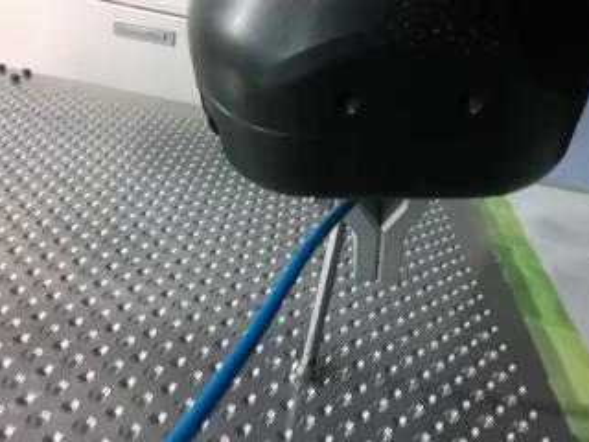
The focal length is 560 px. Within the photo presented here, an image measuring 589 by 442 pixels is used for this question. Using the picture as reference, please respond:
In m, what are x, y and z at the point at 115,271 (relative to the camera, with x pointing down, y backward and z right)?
(0.033, -0.368, -0.115)

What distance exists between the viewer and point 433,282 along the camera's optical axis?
428mm

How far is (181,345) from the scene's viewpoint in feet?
1.033

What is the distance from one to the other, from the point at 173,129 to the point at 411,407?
42.7 centimetres

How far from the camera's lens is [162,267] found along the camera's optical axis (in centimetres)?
38.5

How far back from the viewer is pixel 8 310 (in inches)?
12.58

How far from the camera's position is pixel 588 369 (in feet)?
1.172

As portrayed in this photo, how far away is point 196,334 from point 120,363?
0.150 feet

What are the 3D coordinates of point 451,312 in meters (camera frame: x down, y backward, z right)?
(0.065, -0.392, 0.113)

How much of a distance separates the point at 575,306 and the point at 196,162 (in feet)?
1.195

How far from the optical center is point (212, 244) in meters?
0.421

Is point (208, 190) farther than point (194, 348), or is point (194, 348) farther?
point (208, 190)

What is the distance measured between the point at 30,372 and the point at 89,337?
0.035 metres

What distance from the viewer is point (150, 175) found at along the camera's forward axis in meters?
0.508

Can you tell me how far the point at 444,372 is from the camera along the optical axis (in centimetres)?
32.9

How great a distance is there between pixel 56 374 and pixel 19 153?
0.282 m

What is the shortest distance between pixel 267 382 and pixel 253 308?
67mm

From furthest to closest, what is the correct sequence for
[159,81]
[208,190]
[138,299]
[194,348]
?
1. [159,81]
2. [208,190]
3. [138,299]
4. [194,348]

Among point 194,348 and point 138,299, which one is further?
point 138,299

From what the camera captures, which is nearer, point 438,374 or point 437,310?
point 438,374

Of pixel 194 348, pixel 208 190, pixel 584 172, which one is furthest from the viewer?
pixel 584 172

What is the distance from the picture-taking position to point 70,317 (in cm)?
32.2

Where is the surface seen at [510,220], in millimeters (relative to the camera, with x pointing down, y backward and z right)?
(-1, -568, 225)
